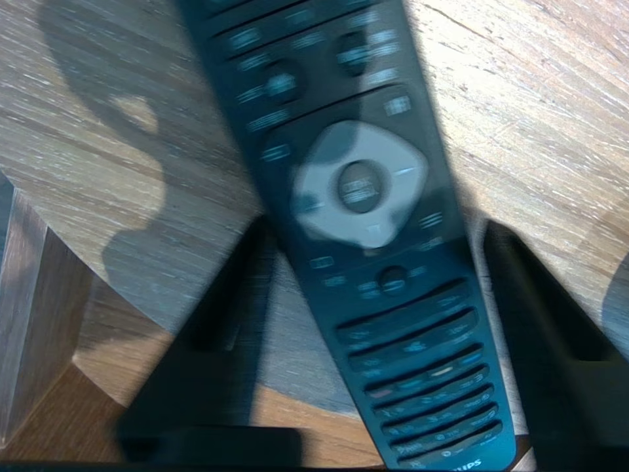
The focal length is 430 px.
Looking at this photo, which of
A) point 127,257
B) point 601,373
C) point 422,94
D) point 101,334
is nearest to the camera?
point 601,373

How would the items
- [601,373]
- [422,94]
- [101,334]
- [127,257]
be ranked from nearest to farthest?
[601,373], [422,94], [127,257], [101,334]

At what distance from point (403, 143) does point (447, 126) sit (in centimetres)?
3.0

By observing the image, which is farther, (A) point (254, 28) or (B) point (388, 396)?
(B) point (388, 396)

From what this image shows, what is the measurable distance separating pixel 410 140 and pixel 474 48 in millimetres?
40

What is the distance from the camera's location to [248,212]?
131 mm

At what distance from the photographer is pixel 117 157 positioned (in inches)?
4.97

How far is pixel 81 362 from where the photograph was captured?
0.271m

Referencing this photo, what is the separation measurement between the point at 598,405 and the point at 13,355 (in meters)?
0.218

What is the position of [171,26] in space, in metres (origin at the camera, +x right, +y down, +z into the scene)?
(-0.037, -0.054, 0.113)

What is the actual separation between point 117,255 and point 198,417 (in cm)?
8.6

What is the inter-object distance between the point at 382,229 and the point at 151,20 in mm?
81

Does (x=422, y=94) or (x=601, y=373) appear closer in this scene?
(x=601, y=373)

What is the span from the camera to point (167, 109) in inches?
4.79

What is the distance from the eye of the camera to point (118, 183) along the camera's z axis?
0.129 meters

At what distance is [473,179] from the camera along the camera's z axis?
124mm

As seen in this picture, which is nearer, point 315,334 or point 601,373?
point 601,373

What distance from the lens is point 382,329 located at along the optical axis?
0.393 ft

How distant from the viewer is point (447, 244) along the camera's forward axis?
10.7 cm

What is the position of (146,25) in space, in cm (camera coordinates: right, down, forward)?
(-4.3, -5.5, 11.4)

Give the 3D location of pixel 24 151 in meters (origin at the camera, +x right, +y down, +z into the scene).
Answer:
(-0.081, -0.023, 0.125)

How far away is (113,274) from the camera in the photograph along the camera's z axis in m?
0.137

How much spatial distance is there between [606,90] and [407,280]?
82 mm
